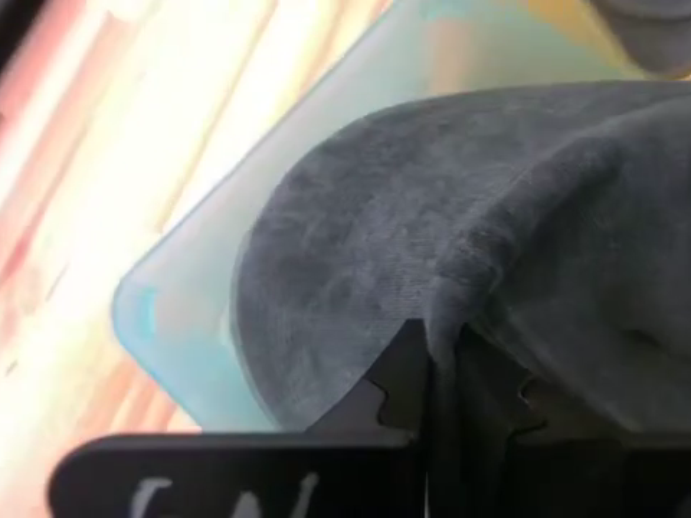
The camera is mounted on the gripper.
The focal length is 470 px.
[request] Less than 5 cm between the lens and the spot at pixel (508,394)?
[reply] no
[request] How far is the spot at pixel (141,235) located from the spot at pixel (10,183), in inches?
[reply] 3.1 in
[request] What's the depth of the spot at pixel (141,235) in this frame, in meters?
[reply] 0.238 m
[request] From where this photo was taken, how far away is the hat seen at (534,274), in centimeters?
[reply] 11.1 cm
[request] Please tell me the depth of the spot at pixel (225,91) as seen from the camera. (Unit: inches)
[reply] 9.7 in
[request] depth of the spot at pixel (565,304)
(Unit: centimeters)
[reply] 11.5 cm
